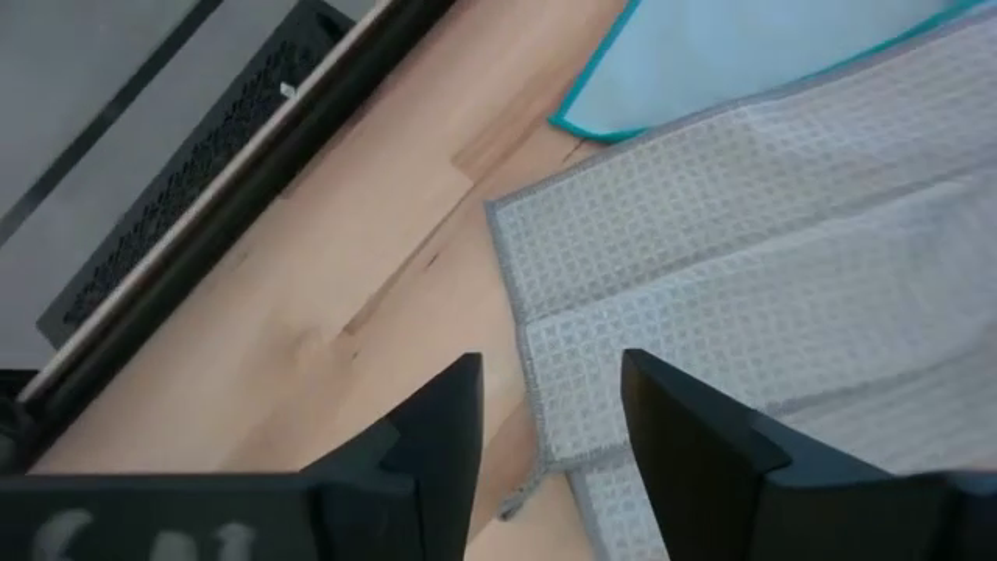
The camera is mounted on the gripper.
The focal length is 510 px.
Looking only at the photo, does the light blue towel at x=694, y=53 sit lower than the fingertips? no
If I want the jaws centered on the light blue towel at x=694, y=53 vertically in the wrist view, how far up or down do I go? up: 3.2in
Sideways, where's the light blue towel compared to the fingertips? right: 3.7in
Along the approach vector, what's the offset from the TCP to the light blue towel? 8.0in
